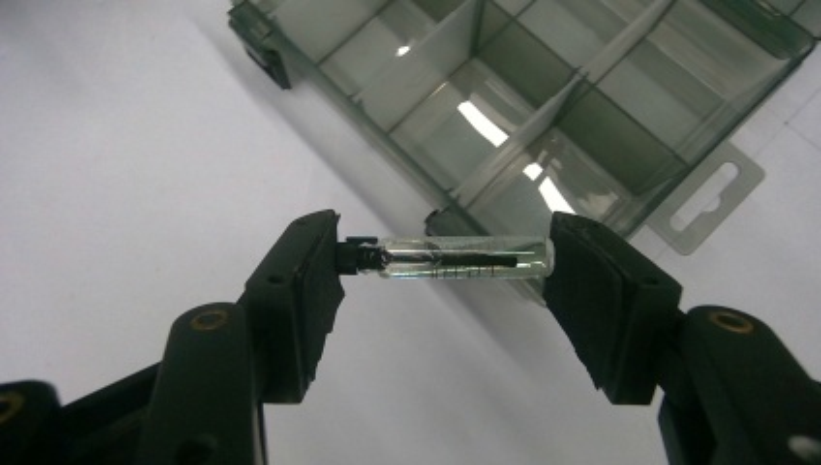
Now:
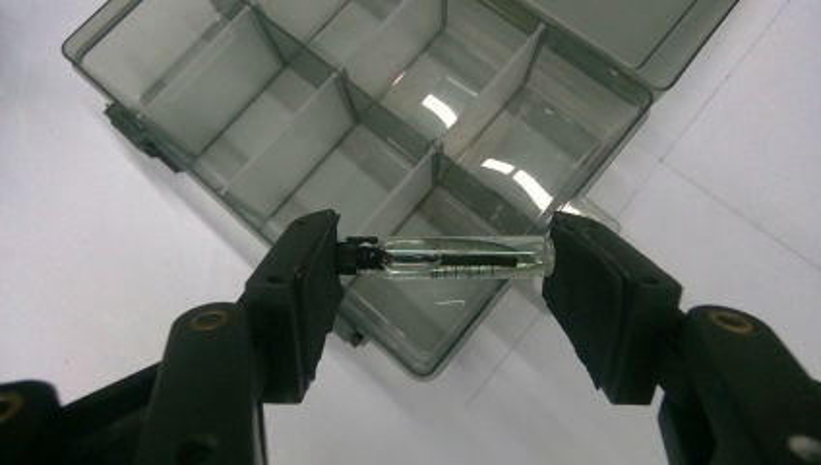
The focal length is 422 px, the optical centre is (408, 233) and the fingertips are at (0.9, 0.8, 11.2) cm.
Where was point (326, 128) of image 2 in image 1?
[444, 57]
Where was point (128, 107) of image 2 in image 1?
[259, 6]
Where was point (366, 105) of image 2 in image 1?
[489, 37]
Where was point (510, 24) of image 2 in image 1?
out of view
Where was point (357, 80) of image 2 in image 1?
[488, 7]
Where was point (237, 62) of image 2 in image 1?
out of view
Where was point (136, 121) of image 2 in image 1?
[264, 22]
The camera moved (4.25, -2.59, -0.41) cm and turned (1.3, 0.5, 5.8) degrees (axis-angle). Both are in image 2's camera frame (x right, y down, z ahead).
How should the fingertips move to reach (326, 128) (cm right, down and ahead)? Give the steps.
In image 1: (444, 57)
Lens distortion: small
Corrected for the turn = (444, 57) rotated by (-1.3, -0.5, -5.8) degrees = (423, 66)
Disparity in x = 423 - 326 = 97 px
Pixels from centre = 423 - 408 = 15 px
Depth = (focal length * move right - pixels from centre * move ahead) / disparity = (422 * 4.25 - 15 * (-0.41)) / 97 = (1793.5 - (-6.15)) / 97 = 1799.65 / 97 = 18.6 cm
Right of the camera = (x - centre x) * depth / focal length = (326 - 408) * 18.6 / 422 = -3.6 cm
Down from the camera = (y - centre y) * depth / focal length = (128 - 233) * 18.6 / 422 = -4.6 cm
Offset = (right, down, depth) - fingertips = (-3.6, -4.6, 18.6) - (0.9, 0.8, 11.2) = (-4.5, -5.4, 7.4) cm
Would closing now pinch that exact spot? no
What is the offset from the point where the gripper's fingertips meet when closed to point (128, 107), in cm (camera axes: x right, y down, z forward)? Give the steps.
In image 1: (259, 6)
Lens distortion: small
Corrected for the turn = (259, 6) rotated by (-1.3, -0.5, -5.8) degrees = (235, 34)
Disparity in x = 235 - 128 = 107 px
Pixels from centre = 235 - 408 = -173 px
Depth = (focal length * move right - pixels from centre * move ahead) / disparity = (422 * 4.25 - (-173) * (-0.41)) / 107 = (1793.5 - 70.93) / 107 = 1722.57 / 107 = 16.1 cm
Right of the camera = (x - centre x) * depth / focal length = (128 - 408) * 16.1 / 422 = -10.7 cm
Down from the camera = (y - centre y) * depth / focal length = (107 - 233) * 16.1 / 422 = -4.8 cm
Offset = (right, down, depth) - fingertips = (-10.7, -4.8, 16.1) - (0.9, 0.8, 11.2) = (-11.6, -5.6, 4.9) cm
Would closing now pinch that exact spot? no
